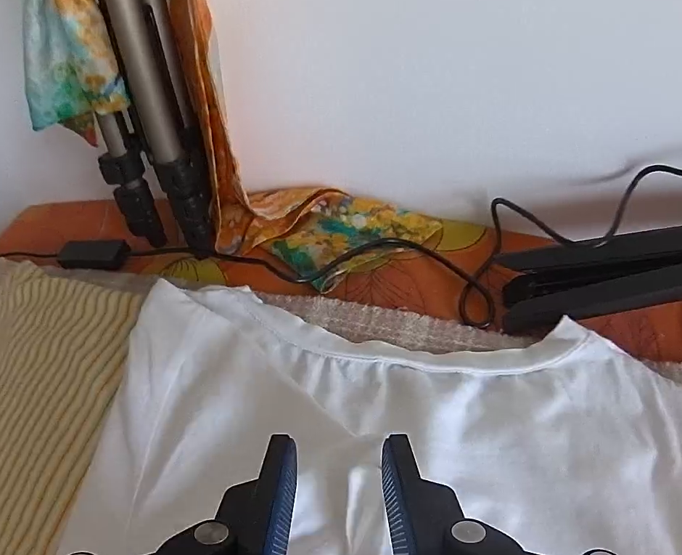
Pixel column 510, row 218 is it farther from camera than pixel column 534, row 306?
Yep
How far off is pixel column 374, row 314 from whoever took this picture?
22.4 cm
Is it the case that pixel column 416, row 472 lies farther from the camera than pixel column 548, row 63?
Nope
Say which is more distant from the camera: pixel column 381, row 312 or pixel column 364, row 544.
Pixel column 381, row 312
